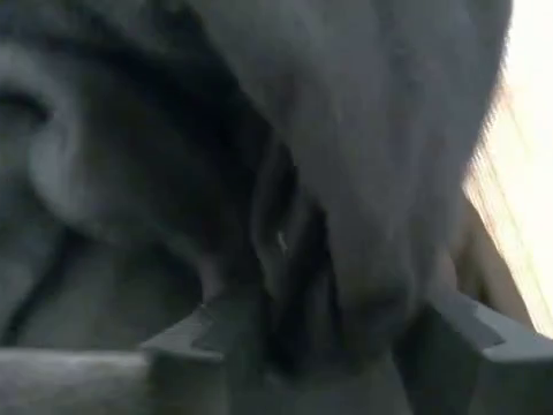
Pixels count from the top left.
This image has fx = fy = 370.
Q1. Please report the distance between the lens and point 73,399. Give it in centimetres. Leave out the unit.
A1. 3.7

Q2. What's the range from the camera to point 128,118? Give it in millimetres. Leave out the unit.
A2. 112

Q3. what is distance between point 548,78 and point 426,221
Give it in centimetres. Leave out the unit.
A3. 35.4

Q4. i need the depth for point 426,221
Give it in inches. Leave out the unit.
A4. 3.1

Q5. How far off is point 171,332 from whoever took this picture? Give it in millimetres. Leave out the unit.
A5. 63

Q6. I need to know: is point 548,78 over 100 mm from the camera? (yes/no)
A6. yes

